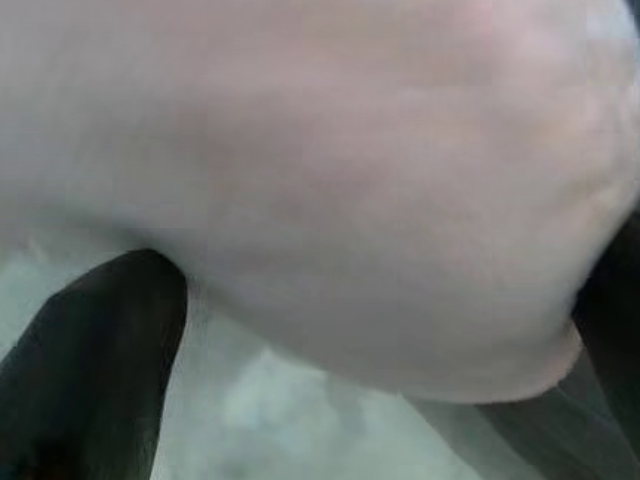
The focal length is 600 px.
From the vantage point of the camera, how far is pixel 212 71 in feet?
0.215

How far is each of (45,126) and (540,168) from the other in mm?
61

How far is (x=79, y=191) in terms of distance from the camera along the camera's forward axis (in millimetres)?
80

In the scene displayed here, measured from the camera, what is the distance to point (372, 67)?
66 millimetres

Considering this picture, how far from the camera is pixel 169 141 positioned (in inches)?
2.76

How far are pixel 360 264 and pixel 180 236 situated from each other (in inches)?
1.02

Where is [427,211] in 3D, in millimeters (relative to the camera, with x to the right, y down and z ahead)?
(12, -3, 69)

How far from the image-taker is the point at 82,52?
6.7 centimetres

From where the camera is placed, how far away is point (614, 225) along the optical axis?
0.258ft

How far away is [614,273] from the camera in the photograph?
7.7 centimetres

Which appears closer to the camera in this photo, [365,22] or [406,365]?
[365,22]

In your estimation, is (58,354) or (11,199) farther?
(11,199)

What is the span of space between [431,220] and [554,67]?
2.3cm

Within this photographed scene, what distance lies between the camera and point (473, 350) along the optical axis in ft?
0.279

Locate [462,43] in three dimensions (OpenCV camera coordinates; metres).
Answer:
(0.016, -0.022, 0.066)

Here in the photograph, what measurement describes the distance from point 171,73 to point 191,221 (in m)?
0.020

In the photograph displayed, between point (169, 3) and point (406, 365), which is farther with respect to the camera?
point (406, 365)

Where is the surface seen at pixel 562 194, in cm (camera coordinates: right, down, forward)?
(2.9, -0.6, 7.3)

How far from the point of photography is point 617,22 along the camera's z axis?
0.254 feet

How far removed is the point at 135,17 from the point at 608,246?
6.6 cm

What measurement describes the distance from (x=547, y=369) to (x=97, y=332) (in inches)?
2.88
